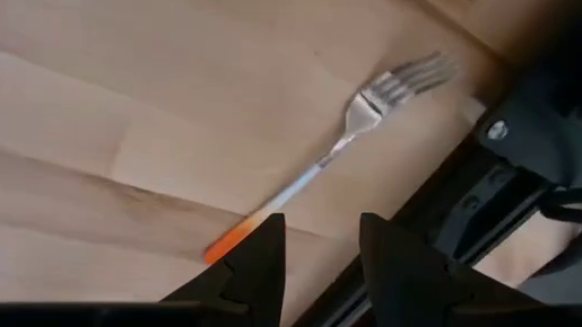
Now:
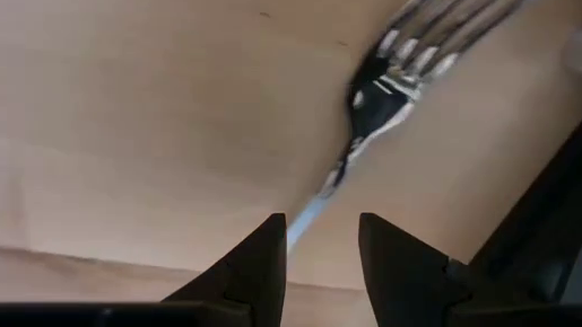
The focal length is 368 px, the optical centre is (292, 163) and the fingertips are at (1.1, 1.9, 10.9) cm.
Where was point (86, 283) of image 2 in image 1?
[138, 210]
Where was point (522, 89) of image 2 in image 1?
[437, 120]
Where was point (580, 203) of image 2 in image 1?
[453, 187]
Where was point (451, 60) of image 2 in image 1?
[409, 97]
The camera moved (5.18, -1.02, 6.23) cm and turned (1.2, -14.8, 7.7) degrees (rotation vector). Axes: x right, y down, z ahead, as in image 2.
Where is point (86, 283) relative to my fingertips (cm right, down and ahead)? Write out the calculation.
Match in image 1: (138, 210)
Lens distortion: small
Corrected for the turn = (138, 210) rotated by (-1.2, 14.8, -7.7) degrees = (248, 227)
Parallax in x = 248 - 86 = 162 px
Pixels from centre = 248 - 292 = -44 px
Depth = (focal length * move right - pixels from centre * move ahead) / parallax = (368 * 5.18 - (-44) * 6.23) / 162 = (1906.24 - (-274.12)) / 162 = 2180.36 / 162 = 13.5 cm
Right of the camera ~ -7.7 cm
Down from the camera ~ 4.5 cm
Offset = (right, down, depth) - fingertips = (-7.7, 4.5, 13.5) - (1.1, 1.9, 10.9) = (-8.8, 2.6, 2.6) cm
Between the fingers? no
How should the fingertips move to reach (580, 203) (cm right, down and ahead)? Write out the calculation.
Match in image 1: (453, 187)
Lens distortion: small
Corrected for the turn = (453, 187) rotated by (-1.2, 14.8, -7.7) degrees = (587, 167)
Parallax in y = 167 - 203 = -36 px
Pixels from centre = 167 - 163 = 4 px
Depth = (focal length * move down - pixels from centre * move ahead) / parallax = (368 * (-1.02) - 4 * 6.23) / (-36) = (-375.36 - 24.92) / (-36) = -400.28 / (-36) = 11.1 cm
Right of the camera = (x - centre x) * depth / focal length = (580 - 292) * 11.1 / 368 = 8.7 cm
Down from the camera = (y - centre y) * depth / focal length = (203 - 163) * 11.1 / 368 = 1.2 cm
Offset = (right, down, depth) - fingertips = (8.7, 1.2, 11.1) - (1.1, 1.9, 10.9) = (7.6, -0.7, 0.2) cm
Between the fingers? no
